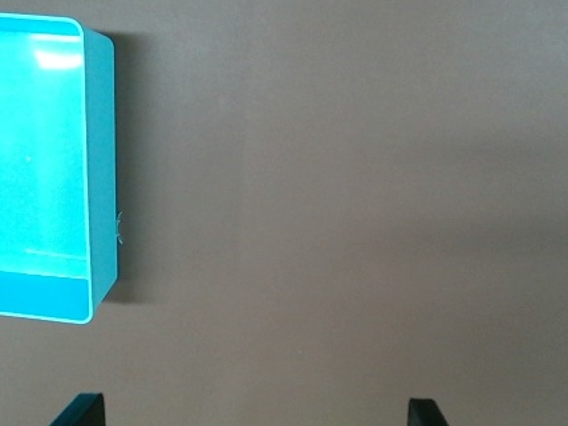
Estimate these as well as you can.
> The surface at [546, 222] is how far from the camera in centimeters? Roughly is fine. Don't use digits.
Sixty-one centimetres.
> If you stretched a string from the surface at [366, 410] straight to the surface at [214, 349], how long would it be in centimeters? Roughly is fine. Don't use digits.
Twenty-two centimetres.
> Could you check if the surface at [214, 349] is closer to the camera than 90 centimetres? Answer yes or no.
Yes.
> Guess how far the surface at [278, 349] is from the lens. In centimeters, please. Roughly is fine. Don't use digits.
Sixty-seven centimetres.
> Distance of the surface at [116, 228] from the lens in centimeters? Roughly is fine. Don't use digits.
Sixty-four centimetres.
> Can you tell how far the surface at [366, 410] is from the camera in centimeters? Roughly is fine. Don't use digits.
Sixty-nine centimetres.
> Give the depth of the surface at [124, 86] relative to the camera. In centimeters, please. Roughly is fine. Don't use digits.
Sixty-one centimetres.
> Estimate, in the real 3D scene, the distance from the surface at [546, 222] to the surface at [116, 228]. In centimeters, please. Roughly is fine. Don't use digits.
Fifty-three centimetres.
